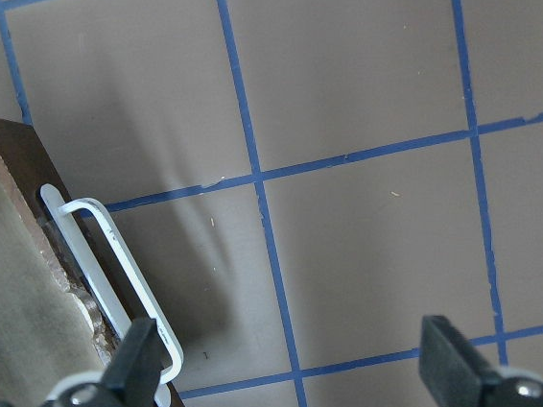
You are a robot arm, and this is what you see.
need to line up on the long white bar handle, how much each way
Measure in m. 0.170 to the left, 0.006 up
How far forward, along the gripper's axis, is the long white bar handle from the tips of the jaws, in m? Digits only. 0.195
